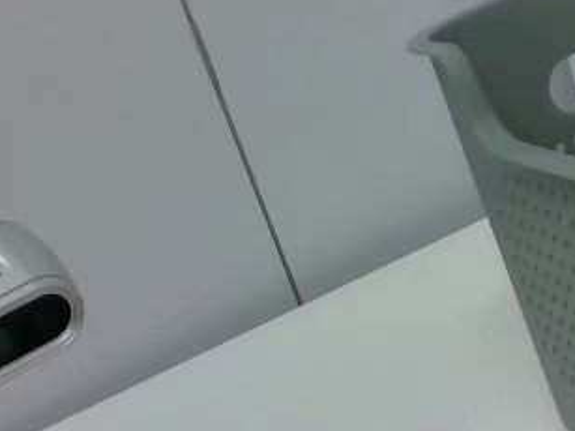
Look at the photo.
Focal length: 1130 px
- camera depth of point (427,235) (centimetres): 90.1
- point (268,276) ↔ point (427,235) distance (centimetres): 13.3
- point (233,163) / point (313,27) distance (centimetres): 11.8
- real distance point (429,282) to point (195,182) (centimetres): 18.9
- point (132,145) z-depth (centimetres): 82.4
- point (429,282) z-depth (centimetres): 79.0
